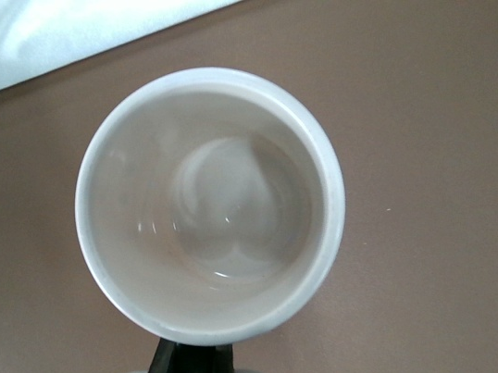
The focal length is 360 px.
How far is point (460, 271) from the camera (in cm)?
21.7
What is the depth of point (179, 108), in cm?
14.5
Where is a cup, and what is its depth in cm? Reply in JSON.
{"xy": [210, 194], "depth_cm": 20.8}
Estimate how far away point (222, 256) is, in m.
0.210
